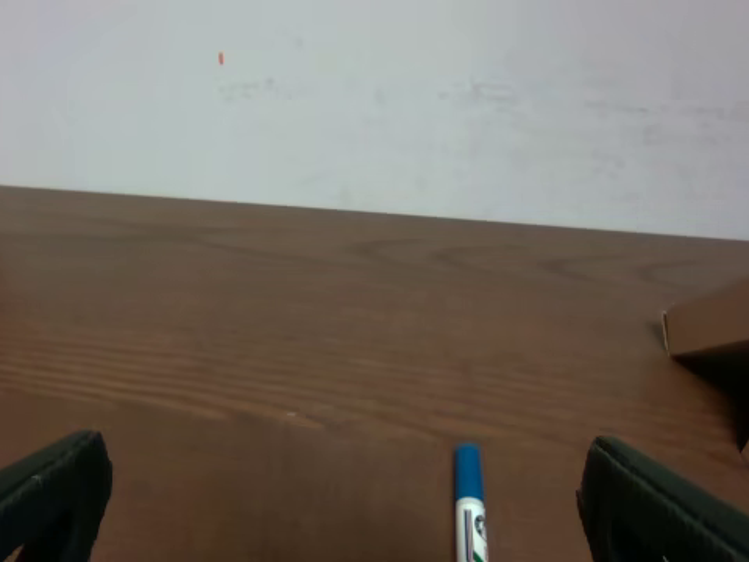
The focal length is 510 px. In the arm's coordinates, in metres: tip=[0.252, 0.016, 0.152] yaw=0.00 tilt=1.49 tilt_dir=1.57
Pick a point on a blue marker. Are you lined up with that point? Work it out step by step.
Blue marker: pixel (470, 512)
Where the gripper would land, going straight down: below the image
Gap right in the image ≈ 0.072 m
Gap up in the image ≈ 0.098 m
Image right, in the arm's axes = (cos(yaw), sin(yaw)) = (cos(0.00), sin(0.00)) = (1.000, 0.000)
Image up, in the arm's axes = (-sin(yaw), cos(yaw)) = (0.000, 1.000)
Move = gap right × image right + gap up × image up = 0.072 × (1.000, 0.000) + 0.098 × (0.000, 1.000) = (0.072, 0.098) m
Goal = tip + move = (0.252, 0.016) + (0.072, 0.098) = (0.324, 0.114) m
Length of the move = √(0.072² + 0.098²) = 0.122 m
Lined up (within 0.02 m)? 0.122 ≥ 0.02, so no
